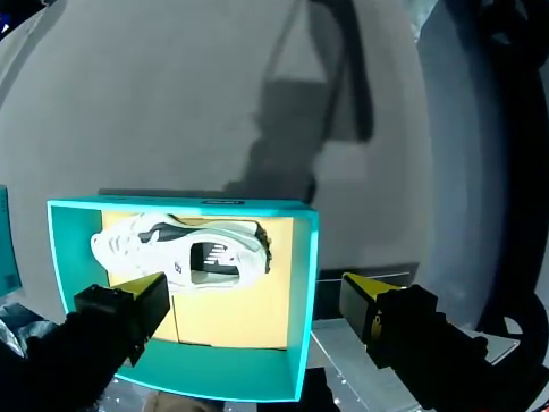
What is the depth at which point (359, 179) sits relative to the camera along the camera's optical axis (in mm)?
389

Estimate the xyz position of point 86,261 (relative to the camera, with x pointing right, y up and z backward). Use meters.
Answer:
(-0.329, -0.105, -0.321)

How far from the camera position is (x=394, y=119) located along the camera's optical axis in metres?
0.38

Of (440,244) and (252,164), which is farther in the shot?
(440,244)

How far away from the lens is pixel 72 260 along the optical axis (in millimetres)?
280

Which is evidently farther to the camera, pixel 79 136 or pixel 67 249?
pixel 79 136

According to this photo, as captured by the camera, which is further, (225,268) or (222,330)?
(222,330)

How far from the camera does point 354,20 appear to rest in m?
0.35

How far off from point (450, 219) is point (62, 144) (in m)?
0.84

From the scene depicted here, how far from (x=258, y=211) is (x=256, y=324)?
26.2 cm

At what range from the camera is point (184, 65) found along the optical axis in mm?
350

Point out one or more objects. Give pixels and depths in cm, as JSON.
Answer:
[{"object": "white shoe", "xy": [188, 249], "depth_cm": 28.0}]

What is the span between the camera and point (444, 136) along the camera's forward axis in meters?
0.39

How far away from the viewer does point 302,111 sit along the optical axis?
372 millimetres

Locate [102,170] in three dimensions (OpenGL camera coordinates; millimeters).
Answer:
(-320, 61, -362)

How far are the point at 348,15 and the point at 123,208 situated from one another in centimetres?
51.8

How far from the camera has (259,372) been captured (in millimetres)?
339

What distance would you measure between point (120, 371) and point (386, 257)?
52.0cm
